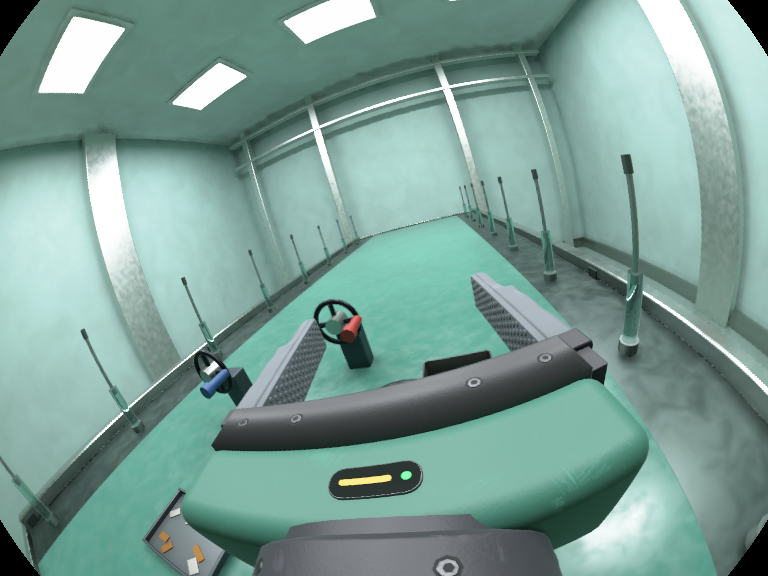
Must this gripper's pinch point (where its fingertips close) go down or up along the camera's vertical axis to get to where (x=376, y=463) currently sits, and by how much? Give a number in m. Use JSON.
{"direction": "down", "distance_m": 0.019}

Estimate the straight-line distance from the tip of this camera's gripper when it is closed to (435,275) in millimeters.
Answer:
979

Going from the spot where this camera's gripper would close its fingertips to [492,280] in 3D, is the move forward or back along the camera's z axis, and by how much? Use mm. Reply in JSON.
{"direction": "back", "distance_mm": 30}

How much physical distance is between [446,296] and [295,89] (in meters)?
3.37

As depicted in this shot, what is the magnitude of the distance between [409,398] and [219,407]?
737 mm

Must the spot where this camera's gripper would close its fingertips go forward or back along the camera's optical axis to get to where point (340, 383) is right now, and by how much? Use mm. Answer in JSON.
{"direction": "forward", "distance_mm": 394}

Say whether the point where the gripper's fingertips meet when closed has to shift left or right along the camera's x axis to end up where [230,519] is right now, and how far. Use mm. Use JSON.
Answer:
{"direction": "left", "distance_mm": 41}

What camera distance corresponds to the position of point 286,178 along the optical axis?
3.75 meters

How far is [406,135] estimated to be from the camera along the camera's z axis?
3275mm

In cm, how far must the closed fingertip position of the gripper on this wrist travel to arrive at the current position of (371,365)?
46.6

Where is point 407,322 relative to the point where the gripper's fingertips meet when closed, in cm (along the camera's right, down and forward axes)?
(6.1, 8.4, 60.1)

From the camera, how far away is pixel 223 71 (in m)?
1.63

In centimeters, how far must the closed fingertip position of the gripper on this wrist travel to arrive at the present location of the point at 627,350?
46.8

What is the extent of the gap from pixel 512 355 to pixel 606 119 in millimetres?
3487

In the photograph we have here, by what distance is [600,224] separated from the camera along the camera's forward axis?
8.903 ft

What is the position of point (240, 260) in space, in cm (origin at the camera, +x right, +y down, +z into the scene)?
(-212.4, -40.7, 360.5)

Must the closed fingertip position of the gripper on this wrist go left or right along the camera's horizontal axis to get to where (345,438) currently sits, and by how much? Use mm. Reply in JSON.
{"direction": "left", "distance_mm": 17}

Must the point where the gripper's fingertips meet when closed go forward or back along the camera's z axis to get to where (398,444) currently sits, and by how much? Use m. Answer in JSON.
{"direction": "back", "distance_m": 0.133}

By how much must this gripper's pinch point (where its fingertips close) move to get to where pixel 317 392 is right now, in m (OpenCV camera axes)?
(-0.158, 0.218, 0.381)

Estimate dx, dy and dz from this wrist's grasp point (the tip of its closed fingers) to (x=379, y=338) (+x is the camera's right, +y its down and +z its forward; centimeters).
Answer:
(-2.0, 12.2, 55.5)
